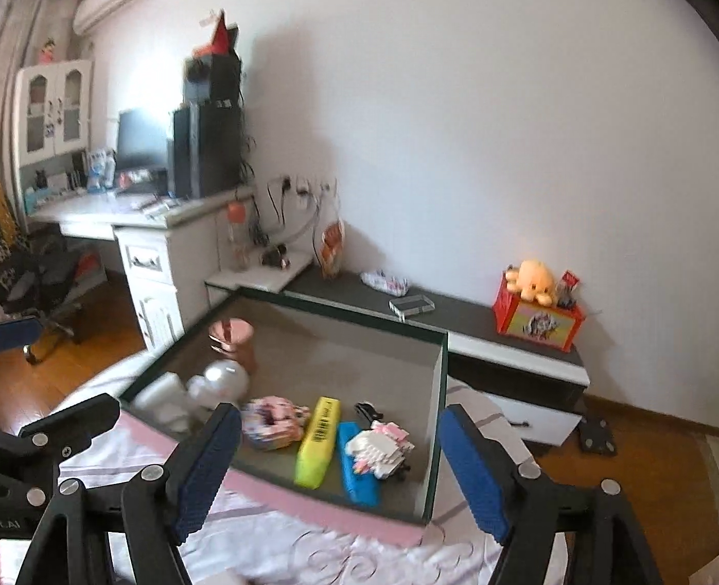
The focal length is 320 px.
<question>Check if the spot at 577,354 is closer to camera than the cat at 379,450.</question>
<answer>No.</answer>
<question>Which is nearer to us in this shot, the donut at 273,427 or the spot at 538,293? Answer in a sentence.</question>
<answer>Looking at the donut at 273,427 and the spot at 538,293, what sits nearer the lens is the donut at 273,427.</answer>
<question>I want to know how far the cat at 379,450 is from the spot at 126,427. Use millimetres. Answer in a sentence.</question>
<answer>The direct distance between the cat at 379,450 and the spot at 126,427 works out to 253 millimetres.</answer>
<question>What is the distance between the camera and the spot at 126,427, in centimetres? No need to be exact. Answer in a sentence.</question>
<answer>The spot at 126,427 lies at roughly 24 centimetres from the camera.</answer>
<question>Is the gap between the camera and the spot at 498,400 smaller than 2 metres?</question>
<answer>Yes.</answer>
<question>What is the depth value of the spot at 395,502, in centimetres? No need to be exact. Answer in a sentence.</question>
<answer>Seen from the camera, the spot at 395,502 lies at a depth of 22 centimetres.</answer>
